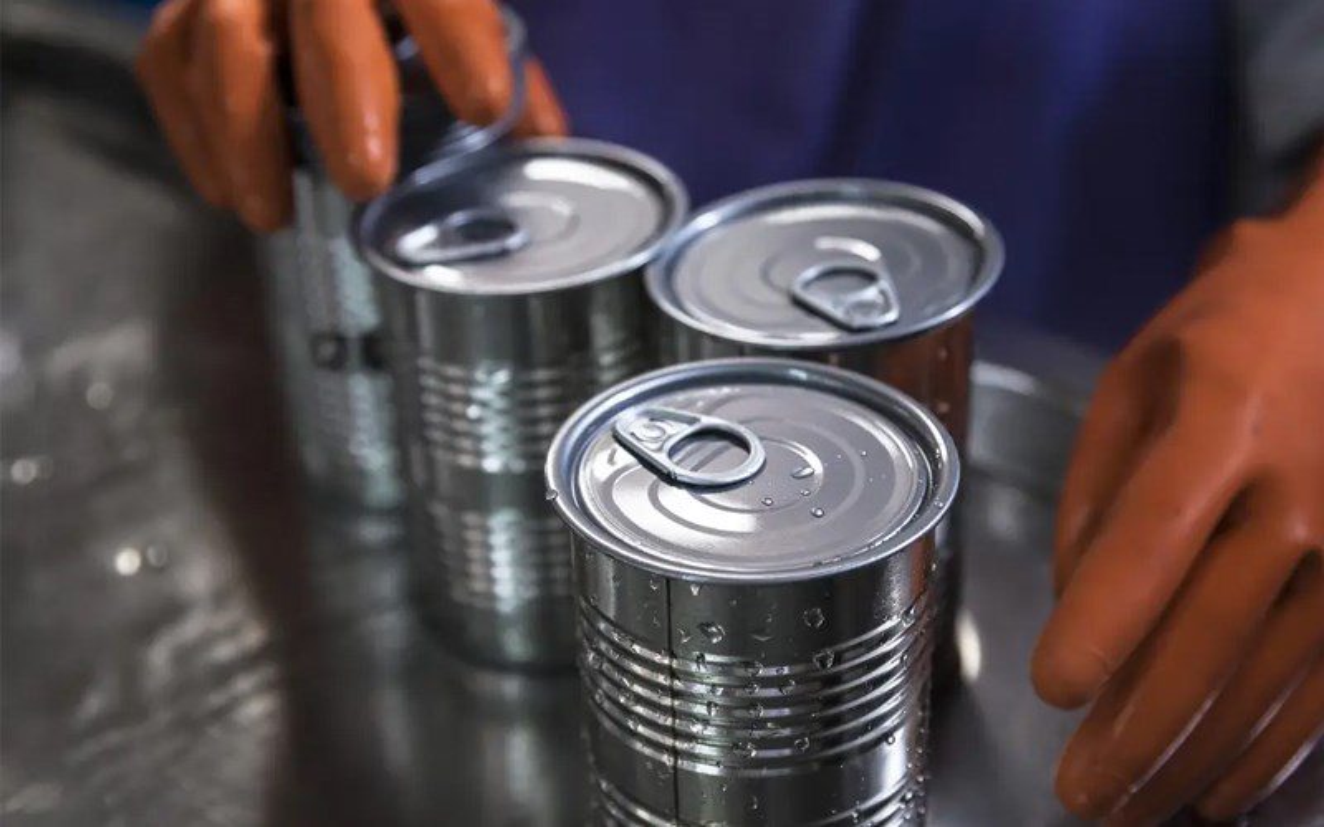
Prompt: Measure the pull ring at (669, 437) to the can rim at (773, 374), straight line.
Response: 3 centimetres.

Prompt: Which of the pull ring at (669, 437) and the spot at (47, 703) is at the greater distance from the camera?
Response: The spot at (47, 703).

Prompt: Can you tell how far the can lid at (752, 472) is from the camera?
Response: 46 centimetres.

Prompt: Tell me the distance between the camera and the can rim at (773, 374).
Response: 49 centimetres.

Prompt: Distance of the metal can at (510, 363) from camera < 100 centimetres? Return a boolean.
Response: True

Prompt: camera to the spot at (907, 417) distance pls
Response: 48 centimetres.

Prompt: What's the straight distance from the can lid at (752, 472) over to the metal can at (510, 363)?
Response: 8 centimetres.

